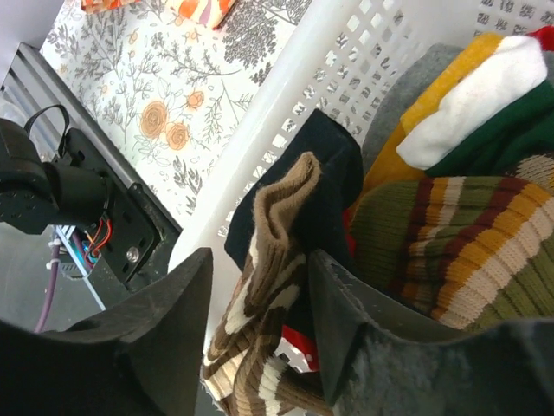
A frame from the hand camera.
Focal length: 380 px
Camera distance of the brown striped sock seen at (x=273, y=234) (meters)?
It's 0.127 m away.
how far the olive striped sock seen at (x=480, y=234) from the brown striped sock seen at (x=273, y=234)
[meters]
0.090 m
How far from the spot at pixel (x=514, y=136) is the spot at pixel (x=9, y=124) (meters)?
I get 0.369 m.
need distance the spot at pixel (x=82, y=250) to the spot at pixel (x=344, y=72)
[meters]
Best guess: 0.358 m.
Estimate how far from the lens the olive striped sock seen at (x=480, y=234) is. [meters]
It's 0.156 m away.
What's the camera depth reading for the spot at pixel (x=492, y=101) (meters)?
It's roughly 0.184 m from the lens.
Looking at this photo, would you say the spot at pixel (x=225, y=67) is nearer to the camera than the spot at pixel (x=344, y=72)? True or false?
false
